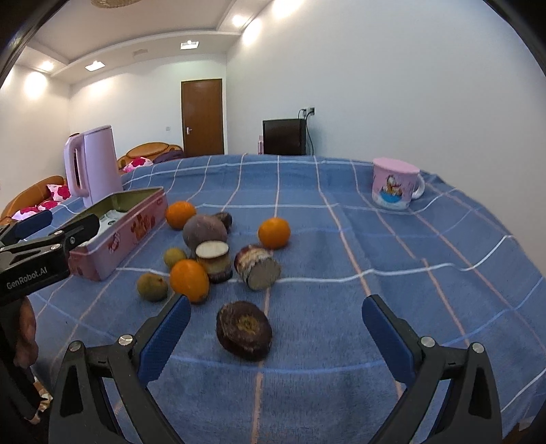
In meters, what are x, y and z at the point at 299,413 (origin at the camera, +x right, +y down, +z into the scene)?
(0.013, 0.101, 0.086)

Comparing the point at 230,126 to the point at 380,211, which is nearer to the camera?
the point at 380,211

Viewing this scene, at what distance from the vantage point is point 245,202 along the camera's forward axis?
368 mm

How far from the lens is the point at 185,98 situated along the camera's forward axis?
10.775 ft

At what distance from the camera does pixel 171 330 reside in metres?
0.08

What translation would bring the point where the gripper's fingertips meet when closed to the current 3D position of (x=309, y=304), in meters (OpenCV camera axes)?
(0.027, 0.020, 0.035)

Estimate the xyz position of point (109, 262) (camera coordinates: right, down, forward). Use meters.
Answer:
(-0.195, 0.032, 0.189)

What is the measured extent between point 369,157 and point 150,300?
135.1 centimetres

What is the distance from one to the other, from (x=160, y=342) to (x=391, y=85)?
4.442ft

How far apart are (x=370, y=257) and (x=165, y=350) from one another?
0.684 ft

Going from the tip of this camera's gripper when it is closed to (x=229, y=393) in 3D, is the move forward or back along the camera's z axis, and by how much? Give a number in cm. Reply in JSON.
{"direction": "back", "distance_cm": 3.2}

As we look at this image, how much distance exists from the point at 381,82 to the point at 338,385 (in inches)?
54.38

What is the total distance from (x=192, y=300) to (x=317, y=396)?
0.390ft

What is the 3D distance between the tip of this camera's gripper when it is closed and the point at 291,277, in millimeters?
67

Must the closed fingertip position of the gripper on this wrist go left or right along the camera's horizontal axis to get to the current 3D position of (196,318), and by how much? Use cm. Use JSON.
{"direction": "left", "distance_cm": 6.4}

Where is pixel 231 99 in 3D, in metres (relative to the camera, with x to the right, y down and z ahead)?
(-0.823, -2.559, 3.319)

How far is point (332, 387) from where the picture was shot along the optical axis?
0.327ft

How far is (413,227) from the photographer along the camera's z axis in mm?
285

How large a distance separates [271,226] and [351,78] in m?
1.42

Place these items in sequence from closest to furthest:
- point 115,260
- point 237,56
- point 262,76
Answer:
point 115,260 < point 262,76 < point 237,56

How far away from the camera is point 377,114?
0.99 metres

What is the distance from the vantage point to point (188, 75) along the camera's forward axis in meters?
3.07

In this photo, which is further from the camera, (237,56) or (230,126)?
(230,126)

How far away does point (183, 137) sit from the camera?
3657 millimetres

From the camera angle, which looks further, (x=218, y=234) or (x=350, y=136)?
(x=350, y=136)

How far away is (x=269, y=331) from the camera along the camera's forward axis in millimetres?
127

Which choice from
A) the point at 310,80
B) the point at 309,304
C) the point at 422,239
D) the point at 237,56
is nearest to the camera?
the point at 309,304
